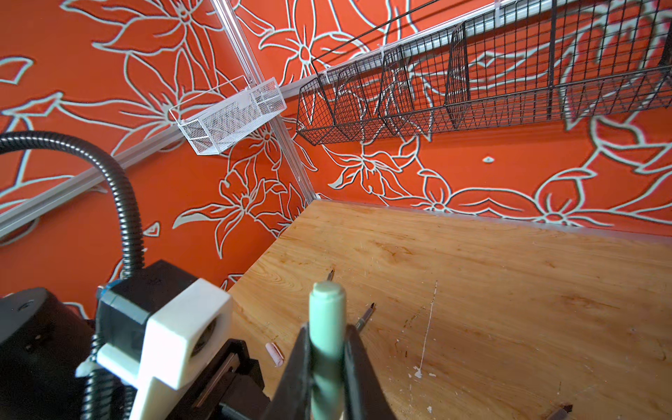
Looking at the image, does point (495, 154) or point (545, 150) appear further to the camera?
point (495, 154)

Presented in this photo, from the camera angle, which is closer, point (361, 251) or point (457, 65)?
point (457, 65)

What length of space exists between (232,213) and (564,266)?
81.1cm

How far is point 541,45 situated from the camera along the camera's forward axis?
36.6cm

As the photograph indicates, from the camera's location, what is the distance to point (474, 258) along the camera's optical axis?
0.50m

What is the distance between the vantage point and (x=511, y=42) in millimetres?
382

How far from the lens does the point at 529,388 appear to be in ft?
1.04

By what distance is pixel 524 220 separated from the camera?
1.764ft

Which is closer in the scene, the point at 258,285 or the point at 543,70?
the point at 543,70

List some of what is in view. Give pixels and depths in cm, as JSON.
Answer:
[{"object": "pink cap", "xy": [274, 354], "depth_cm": 48.8}]

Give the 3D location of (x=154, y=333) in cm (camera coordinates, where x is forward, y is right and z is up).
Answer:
(9.6, -7.1, -5.0)

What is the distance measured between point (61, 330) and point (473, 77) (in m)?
0.60

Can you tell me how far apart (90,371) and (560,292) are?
0.57 metres

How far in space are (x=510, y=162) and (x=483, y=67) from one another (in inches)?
7.59

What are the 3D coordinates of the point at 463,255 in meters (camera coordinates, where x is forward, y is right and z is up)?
(0.509, 0.293, -0.107)

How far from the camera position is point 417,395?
1.170 ft

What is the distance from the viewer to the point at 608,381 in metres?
0.30

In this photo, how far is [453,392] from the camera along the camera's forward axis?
34.5 centimetres
